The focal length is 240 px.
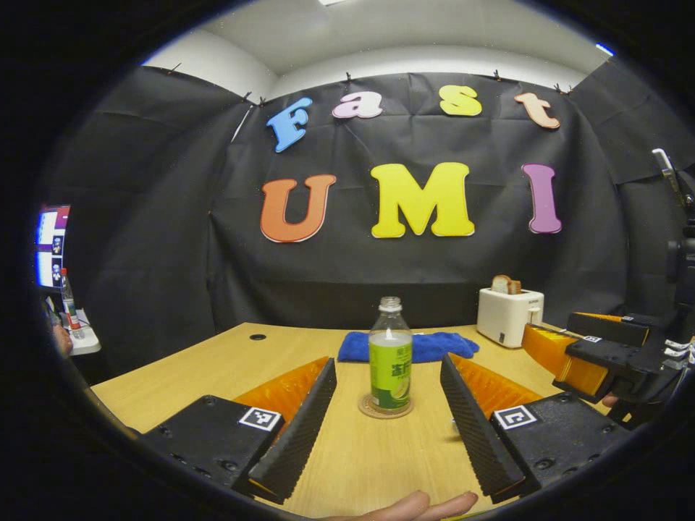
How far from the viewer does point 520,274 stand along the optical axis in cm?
60.2

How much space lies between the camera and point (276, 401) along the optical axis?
0.09 metres

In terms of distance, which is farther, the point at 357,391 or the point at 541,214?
the point at 541,214

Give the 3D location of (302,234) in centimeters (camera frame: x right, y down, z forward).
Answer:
(-15.5, -10.0, 76.0)

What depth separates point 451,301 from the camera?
25.92 inches

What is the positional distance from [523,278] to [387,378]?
63.6cm

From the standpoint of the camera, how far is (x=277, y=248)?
778mm

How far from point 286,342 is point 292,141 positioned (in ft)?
2.81

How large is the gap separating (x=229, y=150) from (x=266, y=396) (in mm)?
1142

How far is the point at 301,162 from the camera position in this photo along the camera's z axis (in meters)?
0.81

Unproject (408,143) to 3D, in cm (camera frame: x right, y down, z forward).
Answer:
(19.8, -47.2, 69.1)

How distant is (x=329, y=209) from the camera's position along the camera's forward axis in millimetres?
748

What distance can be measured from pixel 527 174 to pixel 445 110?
42.5 cm

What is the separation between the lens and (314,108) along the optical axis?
0.81 metres

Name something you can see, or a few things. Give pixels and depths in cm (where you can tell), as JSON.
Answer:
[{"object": "monitor", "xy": [51, 246]}, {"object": "clear water bottle", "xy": [391, 354]}, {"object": "round coaster", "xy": [366, 411], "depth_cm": 27.9}]

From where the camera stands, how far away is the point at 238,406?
0.237ft

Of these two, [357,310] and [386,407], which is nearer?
[386,407]

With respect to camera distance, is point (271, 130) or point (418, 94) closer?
point (418, 94)
